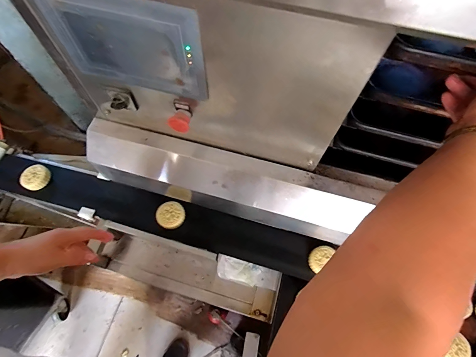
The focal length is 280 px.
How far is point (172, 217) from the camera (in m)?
0.72
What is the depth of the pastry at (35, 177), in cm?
79.1
